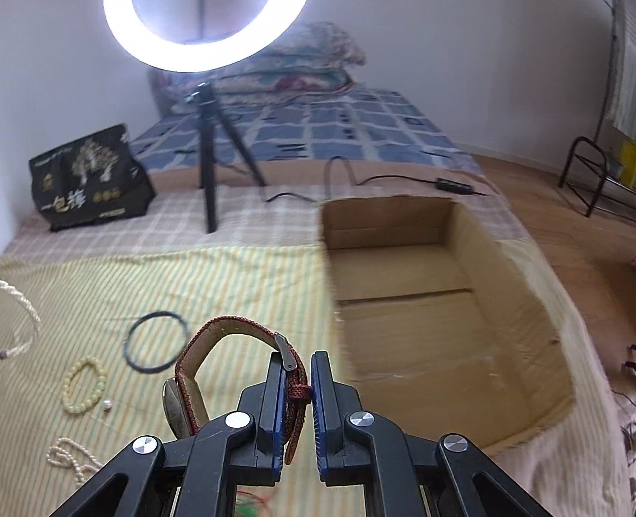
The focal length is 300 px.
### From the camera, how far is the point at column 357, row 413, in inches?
3.0 in

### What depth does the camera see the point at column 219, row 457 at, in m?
0.057 m

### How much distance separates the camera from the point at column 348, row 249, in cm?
34.2 cm

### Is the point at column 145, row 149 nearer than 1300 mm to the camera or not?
yes

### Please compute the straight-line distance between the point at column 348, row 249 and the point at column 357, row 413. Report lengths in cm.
27.2 cm

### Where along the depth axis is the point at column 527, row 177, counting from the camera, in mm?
1412 mm

